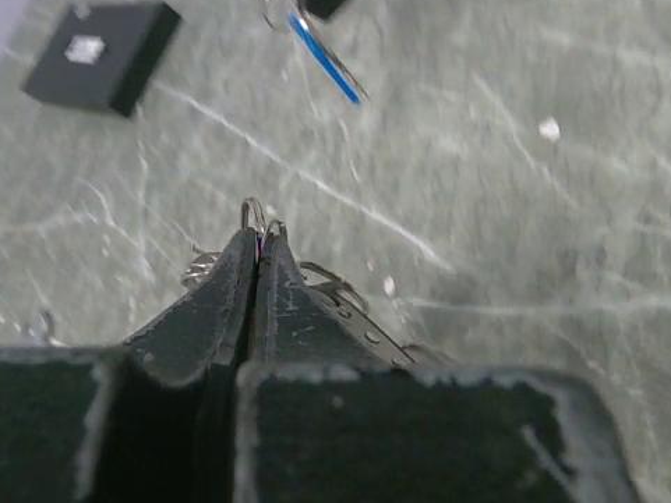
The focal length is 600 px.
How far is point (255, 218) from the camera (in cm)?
35.6
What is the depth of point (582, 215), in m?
0.258
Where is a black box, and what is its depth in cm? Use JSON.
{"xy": [99, 60], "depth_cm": 51.1}
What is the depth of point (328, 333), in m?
0.084
